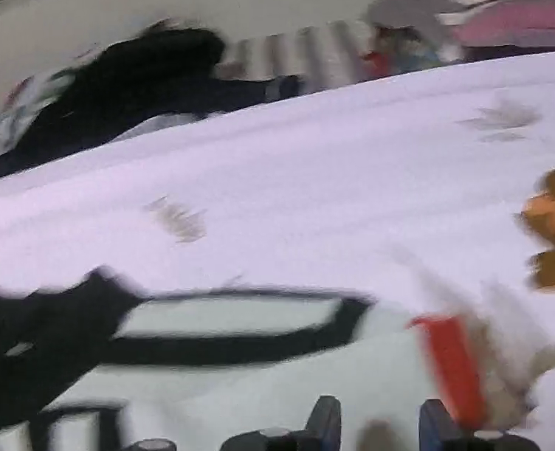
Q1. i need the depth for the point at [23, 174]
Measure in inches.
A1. It's 19.6 inches away.

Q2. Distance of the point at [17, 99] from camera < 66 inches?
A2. Yep.

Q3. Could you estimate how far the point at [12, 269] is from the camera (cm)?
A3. Close to 35.9 centimeters.

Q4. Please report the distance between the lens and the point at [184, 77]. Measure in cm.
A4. It's about 121.9 centimeters away.

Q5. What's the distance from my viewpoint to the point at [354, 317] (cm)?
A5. The point at [354, 317] sits about 23.5 centimeters away.

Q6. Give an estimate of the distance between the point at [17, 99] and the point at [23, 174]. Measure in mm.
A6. I'd say 921 millimeters.

